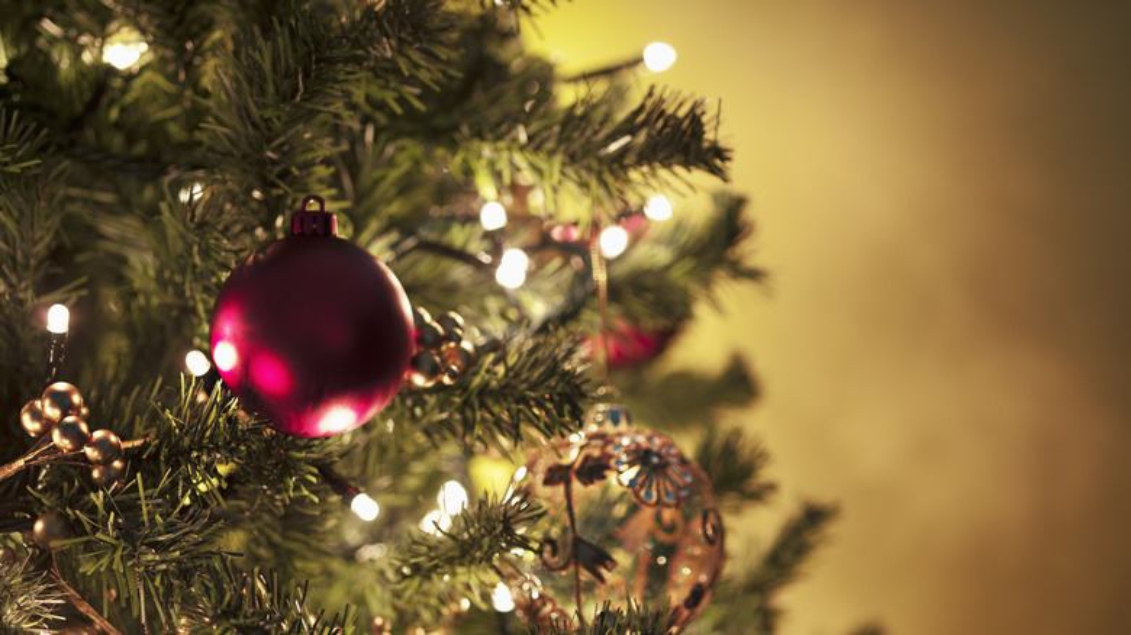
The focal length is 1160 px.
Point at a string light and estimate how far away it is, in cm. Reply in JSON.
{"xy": [57, 339], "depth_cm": 36.2}
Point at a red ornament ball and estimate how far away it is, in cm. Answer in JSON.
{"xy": [312, 329], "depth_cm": 34.2}
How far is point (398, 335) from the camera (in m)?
0.357
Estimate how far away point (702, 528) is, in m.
0.439
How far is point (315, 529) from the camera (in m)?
0.466
